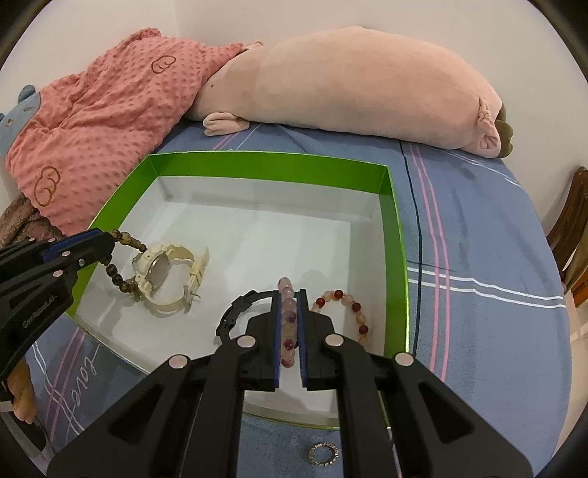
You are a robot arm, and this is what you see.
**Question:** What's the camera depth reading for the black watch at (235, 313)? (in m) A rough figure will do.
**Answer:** 0.17 m

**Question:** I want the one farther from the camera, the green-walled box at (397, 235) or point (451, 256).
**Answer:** point (451, 256)

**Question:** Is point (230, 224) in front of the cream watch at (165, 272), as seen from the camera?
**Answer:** no

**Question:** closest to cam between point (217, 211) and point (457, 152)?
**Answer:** point (217, 211)

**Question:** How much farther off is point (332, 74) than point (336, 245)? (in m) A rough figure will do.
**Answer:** 0.06 m

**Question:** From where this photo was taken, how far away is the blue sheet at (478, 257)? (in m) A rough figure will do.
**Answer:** 0.20 m

